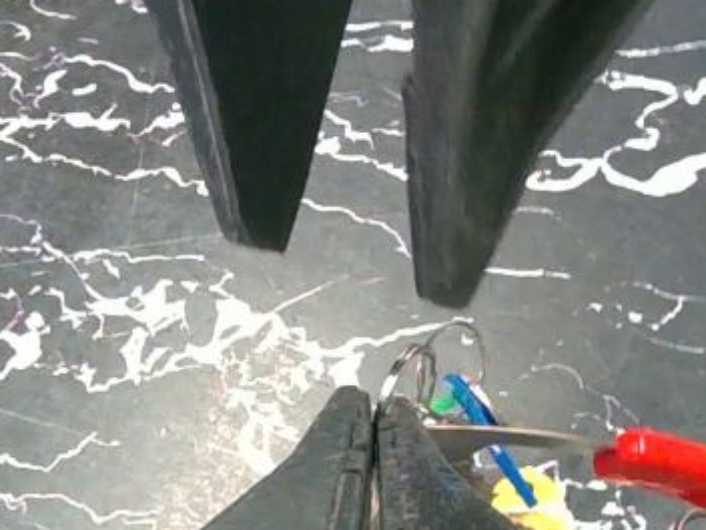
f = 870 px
The surface at (267,105) from the surface at (145,63), distance, in centimeters? Number only. 30.1
Check whether the distance from the camera to the surface at (145,63) is below 30 centimetres. no
As seen in the photo, which lies farther from the camera: the surface at (47,63) or the surface at (17,478)? surface at (47,63)
In terms of depth, which comes first from the camera: the surface at (420,141) or the surface at (267,105)? surface at (420,141)
What's the range from the camera to the surface at (273,41), in centimeters? Number only. 13.8
What's the z-distance of the surface at (520,107) from the camera, in centimeters? Number only. 12.4
